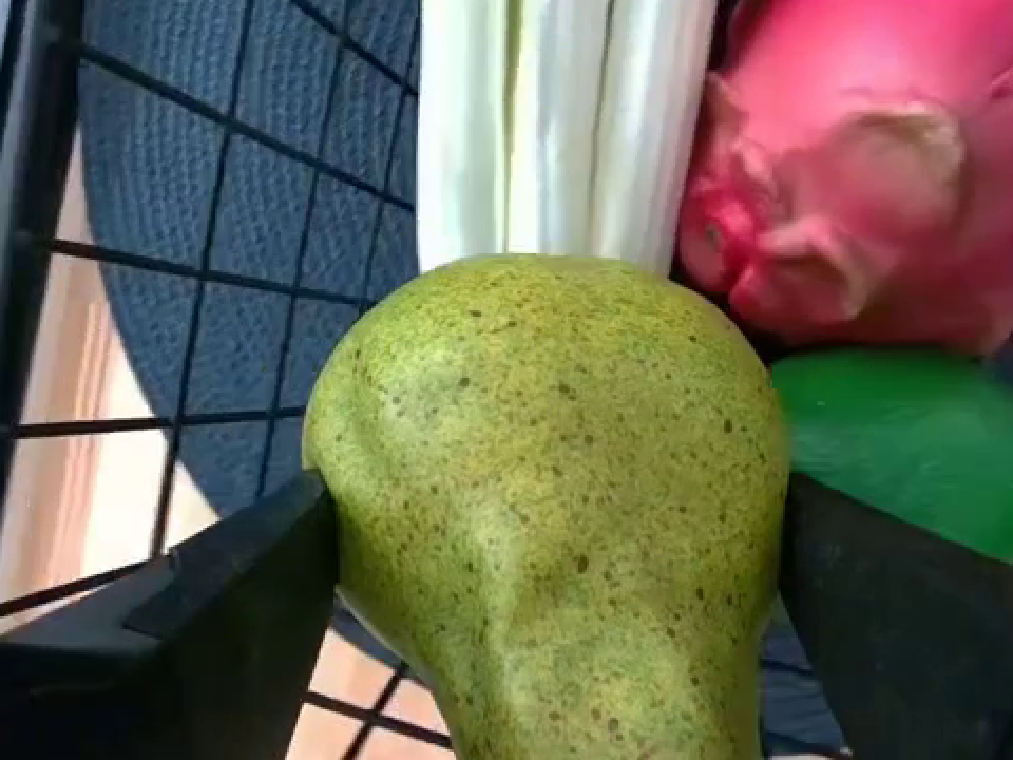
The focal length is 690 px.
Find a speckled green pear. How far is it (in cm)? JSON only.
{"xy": [547, 444], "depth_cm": 8.4}
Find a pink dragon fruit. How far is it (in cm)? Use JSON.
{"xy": [935, 138], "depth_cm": 10.8}
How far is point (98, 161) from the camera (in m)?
0.22
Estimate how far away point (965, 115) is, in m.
0.11
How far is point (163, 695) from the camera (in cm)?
5.7
